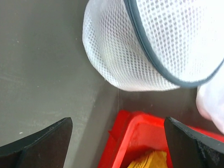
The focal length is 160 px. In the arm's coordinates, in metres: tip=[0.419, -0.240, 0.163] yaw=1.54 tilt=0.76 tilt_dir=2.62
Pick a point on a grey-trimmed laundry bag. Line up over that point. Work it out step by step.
Grey-trimmed laundry bag: at (147, 46)
Going straight down, the gripper lands at: (84, 95)
Gap right in the image ≈ 0.027 m
Gap up in the image ≈ 0.067 m
Image right, in the arm's axes = (cos(yaw), sin(yaw)) = (cos(1.54), sin(1.54)) = (0.031, 1.000)
Image up, in the arm's axes = (-sin(yaw), cos(yaw)) = (-1.000, 0.031)
Move = gap right × image right + gap up × image up = 0.027 × (0.031, 1.000) + 0.067 × (-1.000, 0.031) = (-0.066, 0.029) m
New position = tip + move = (0.419, -0.240) + (-0.066, 0.029) = (0.353, -0.211) m
Length of the move = √((-0.066)² + 0.029²) = 0.072 m
Lined up before the move (within 0.02 m)? 0.072 ≥ 0.02, so no
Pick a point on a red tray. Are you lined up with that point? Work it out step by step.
Red tray: at (139, 129)
Going straight down, the gripper lands at: (84, 95)
Gap right in the image ≈ 0.107 m
Gap up in the image ≈ -0.078 m
Image right, in the arm's axes = (cos(yaw), sin(yaw)) = (cos(1.54), sin(1.54)) = (0.031, 1.000)
Image up, in the arm's axes = (-sin(yaw), cos(yaw)) = (-1.000, 0.031)
Move = gap right × image right + gap up × image up = 0.107 × (0.031, 1.000) + (-0.078) × (-1.000, 0.031) = (0.081, 0.105) m
New position = tip + move = (0.419, -0.240) + (0.081, 0.105) = (0.500, -0.135) m
Length of the move = √(0.081² + 0.105²) = 0.133 m
Lined up (within 0.02 m)? 0.133 ≥ 0.02, so no
